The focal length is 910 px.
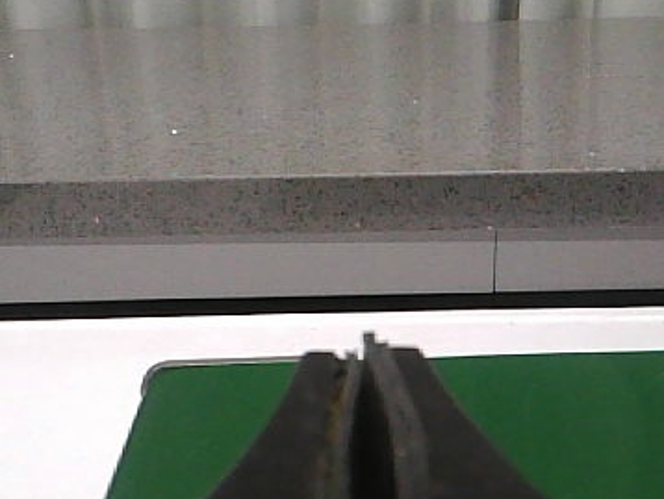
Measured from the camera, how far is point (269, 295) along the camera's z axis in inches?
24.43

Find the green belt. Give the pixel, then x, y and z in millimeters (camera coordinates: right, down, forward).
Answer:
[651, 446], at (121, 74, 347)

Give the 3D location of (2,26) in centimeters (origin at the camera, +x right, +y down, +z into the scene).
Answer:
(-40.8, -27.7, 113.3)

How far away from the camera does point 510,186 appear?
0.57 metres

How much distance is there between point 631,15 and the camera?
1.09 meters

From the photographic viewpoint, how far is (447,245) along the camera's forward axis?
0.60 meters

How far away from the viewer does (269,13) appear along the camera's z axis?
109.0 cm

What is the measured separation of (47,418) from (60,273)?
0.442 feet

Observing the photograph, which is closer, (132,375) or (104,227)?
(132,375)

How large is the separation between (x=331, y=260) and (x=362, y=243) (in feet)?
0.08

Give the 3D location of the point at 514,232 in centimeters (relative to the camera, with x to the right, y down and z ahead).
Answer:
(11.9, -1.1, 58.8)

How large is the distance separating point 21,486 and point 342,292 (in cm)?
24.1

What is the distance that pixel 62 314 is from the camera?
2.072 ft

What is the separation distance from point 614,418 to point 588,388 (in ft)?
0.07

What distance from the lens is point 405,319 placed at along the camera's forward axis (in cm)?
59.9

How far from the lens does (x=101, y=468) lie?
0.47 metres

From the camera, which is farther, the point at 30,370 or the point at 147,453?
the point at 30,370
